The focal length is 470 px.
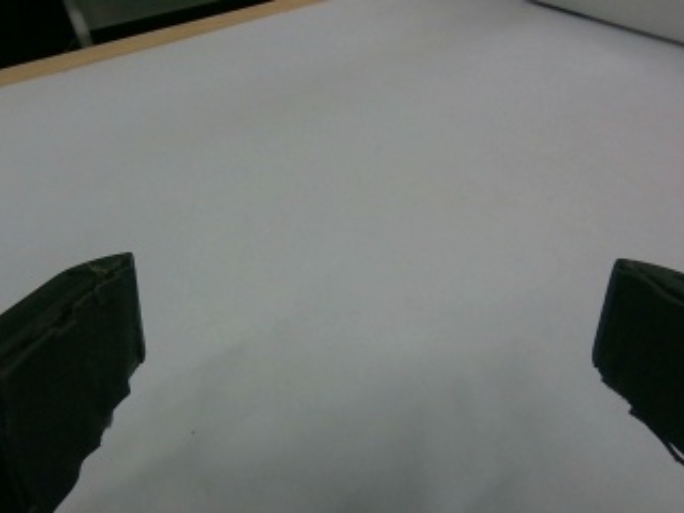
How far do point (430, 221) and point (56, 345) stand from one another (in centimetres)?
17.7

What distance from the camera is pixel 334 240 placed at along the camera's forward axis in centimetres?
21.0

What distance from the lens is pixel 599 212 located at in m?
0.223

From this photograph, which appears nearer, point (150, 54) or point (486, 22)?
point (150, 54)

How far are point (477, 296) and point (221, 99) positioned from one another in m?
0.218

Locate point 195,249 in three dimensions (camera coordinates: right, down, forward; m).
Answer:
(-0.066, -0.003, 0.207)

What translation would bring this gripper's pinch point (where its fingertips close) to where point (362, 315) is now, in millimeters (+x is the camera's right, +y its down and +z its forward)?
(2, 15, 67)

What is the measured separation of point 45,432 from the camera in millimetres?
63

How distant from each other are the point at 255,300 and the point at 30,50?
5.395 ft

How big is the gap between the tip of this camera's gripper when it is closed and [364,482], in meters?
0.063

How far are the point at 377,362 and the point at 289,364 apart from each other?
0.102 feet

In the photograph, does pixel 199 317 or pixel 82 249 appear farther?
pixel 82 249

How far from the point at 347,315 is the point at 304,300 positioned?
1.9 cm

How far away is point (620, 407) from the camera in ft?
0.505

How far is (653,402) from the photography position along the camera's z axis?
3.05 inches

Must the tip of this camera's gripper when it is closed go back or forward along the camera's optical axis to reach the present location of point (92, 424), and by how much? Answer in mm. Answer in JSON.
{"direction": "back", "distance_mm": 39}

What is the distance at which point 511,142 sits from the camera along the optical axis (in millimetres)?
266

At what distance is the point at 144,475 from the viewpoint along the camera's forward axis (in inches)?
5.38

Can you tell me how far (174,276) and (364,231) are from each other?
3.38 inches

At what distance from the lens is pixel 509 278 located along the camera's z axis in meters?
0.193

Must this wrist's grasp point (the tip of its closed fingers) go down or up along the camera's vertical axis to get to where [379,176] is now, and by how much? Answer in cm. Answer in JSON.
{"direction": "up", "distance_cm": 4.9}

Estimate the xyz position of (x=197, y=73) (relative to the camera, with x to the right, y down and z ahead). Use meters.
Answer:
(-0.107, -0.135, 0.338)

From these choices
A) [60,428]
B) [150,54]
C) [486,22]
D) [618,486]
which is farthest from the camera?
[486,22]

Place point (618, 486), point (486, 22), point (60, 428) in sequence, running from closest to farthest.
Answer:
1. point (60, 428)
2. point (618, 486)
3. point (486, 22)

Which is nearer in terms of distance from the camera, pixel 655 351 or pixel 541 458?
pixel 655 351

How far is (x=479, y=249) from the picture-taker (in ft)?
0.676

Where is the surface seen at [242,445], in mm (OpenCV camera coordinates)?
(-31, 59, 144)
